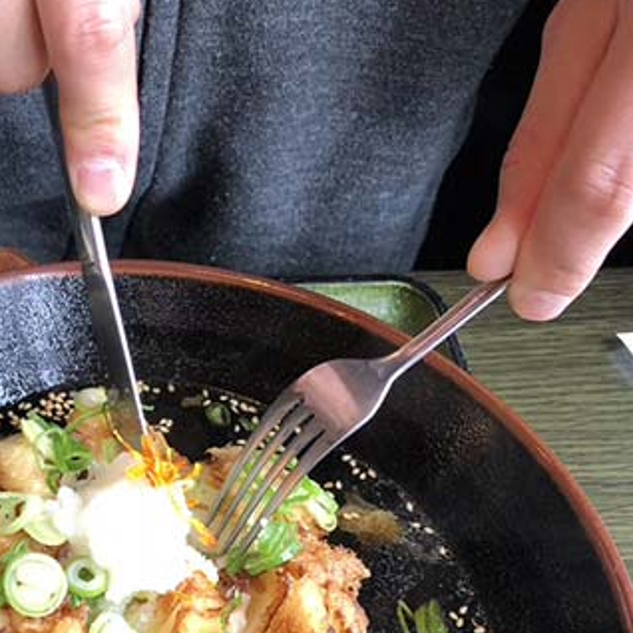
**What's the depth of the fried food at x=146, y=626 in this frame in inches?**
Close to 14.1 inches.

**The knife at x=98, y=295 and the surface at x=311, y=64: how much farther off is the second one in inches?**
About 3.3 inches.

**How far does the camera sit from the fork in inches?**
14.5 inches.

**How far does the camera sit from the surface at x=546, y=604 in inches?**
Roughly 14.9 inches from the viewpoint.

**Say whether the surface at x=293, y=604 is located less than 30 inches from the camera that shot this. True or false?**
True

**depth of the surface at x=58, y=542
Measure in inches.**
Roughly 14.3 inches from the viewpoint.

